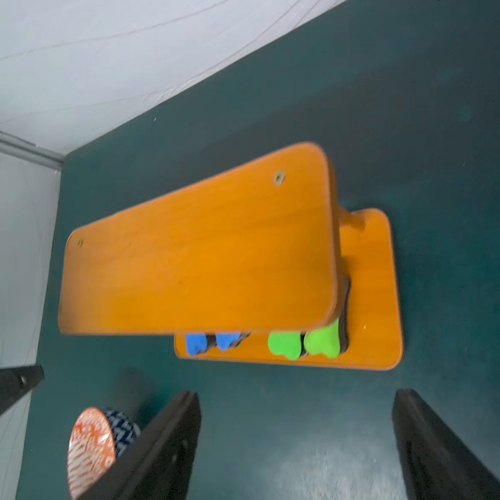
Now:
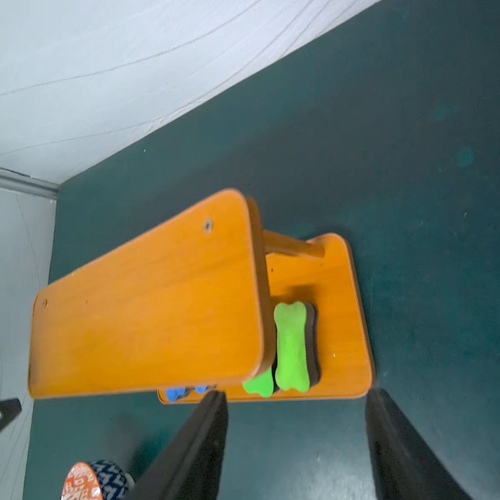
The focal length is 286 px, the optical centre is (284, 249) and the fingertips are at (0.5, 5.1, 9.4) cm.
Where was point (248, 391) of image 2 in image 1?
[273, 352]
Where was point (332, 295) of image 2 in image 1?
[367, 269]
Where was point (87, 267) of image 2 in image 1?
[132, 211]
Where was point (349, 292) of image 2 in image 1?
[387, 268]
